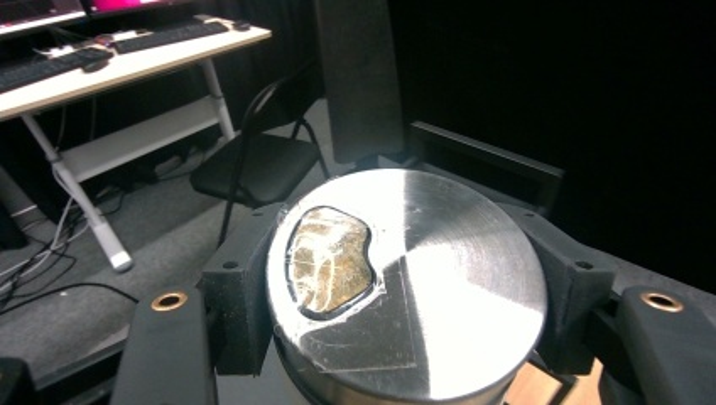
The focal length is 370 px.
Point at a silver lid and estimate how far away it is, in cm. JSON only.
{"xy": [421, 334], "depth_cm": 6.7}
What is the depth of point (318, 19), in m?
1.315
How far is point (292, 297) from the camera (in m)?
0.072
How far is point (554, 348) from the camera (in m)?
0.077
